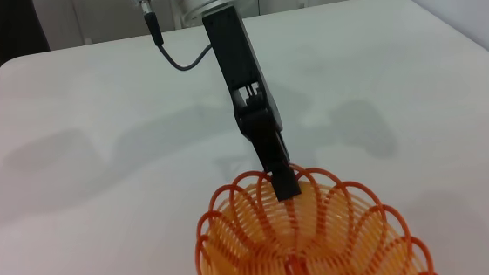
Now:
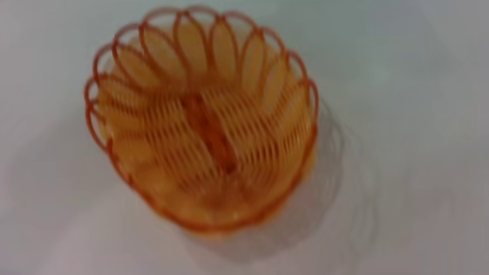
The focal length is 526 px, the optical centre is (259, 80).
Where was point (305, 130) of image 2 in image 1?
out of view
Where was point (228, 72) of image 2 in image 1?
[338, 243]
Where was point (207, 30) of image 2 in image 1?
[323, 195]
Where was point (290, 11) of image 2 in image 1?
[405, 192]
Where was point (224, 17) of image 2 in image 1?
[345, 185]
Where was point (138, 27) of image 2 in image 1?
[257, 174]
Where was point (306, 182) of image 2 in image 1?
out of view
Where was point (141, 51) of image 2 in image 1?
[255, 200]
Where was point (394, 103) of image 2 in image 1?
out of view
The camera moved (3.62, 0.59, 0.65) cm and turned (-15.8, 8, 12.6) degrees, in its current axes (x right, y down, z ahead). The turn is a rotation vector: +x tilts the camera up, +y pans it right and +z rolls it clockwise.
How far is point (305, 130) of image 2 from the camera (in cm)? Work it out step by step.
In image 1: out of view, so can't triangulate
Depth by eye ≈ 31.7 cm
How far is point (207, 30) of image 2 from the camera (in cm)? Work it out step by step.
In image 1: (323, 195)
Lens distortion: small
With the camera's turn undone = (323, 195) rotated by (15.8, -8, -12.6) degrees = (256, 40)
Parallax in x = 256 - 207 = 49 px
Pixels from centre = 256 - 259 = -3 px
Depth = (focal length * move right - pixels from centre * move ahead) / parallax = (526 * 3.62 - (-3) * 0.65) / 49 = (1904.12 - (-1.95)) / 49 = 1906.07 / 49 = 38.9 cm
